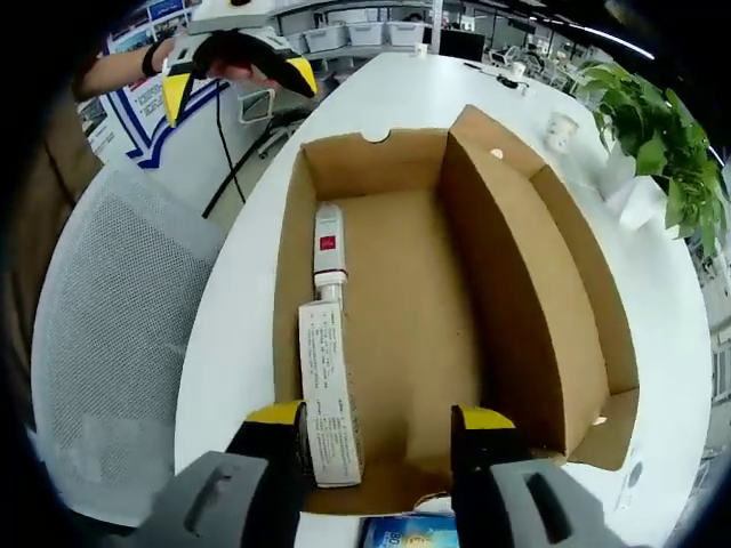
What's the z-distance of pixel 227,198 from the camera? Round it. -> 1.44 meters
For this photo, is pixel 417,192 or pixel 324,473 closer to the camera? -> Pixel 324,473
does the camera sit more than 0.18 meters from pixel 250,206
Answer yes or no. -> Yes
How far from the camera would you say pixel 238,356 is? Round it. -> 0.20 meters
What's the depth of pixel 436,486 in this frame? Round it. -> 0.10 meters
